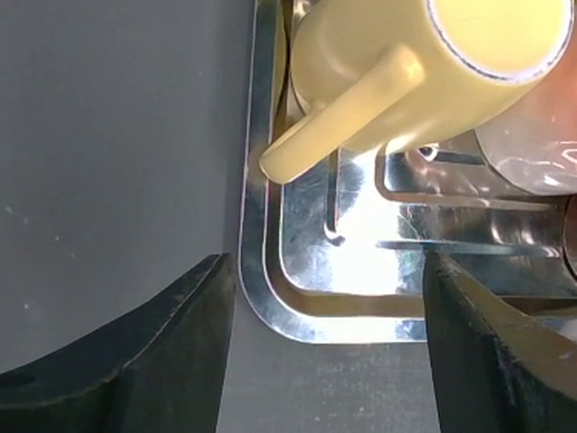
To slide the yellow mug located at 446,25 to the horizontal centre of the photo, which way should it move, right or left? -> left
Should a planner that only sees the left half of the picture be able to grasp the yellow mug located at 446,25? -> no
